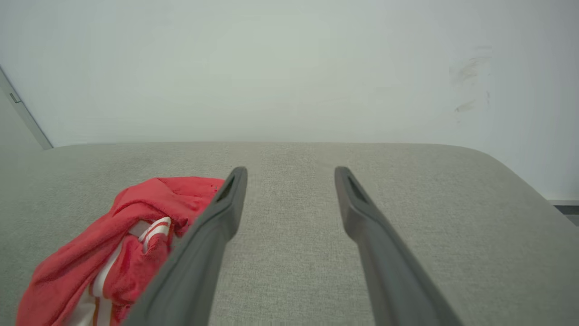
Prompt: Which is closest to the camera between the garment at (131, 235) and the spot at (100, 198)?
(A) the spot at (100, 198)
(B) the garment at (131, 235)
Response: B

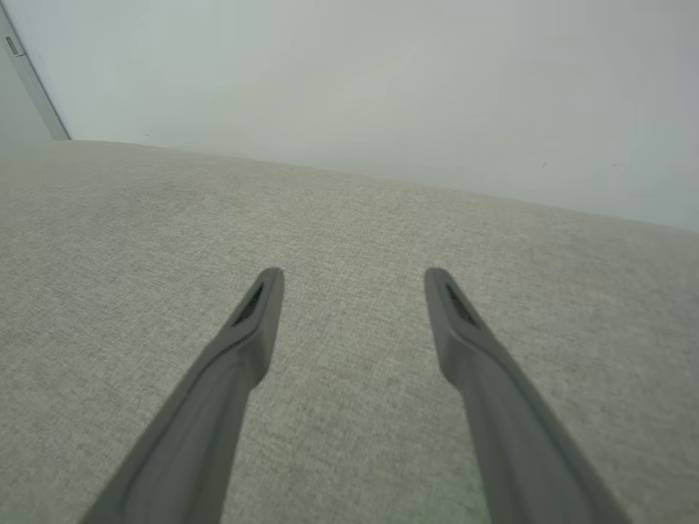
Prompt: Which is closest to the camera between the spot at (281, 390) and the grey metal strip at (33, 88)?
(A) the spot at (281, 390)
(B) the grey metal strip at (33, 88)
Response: A

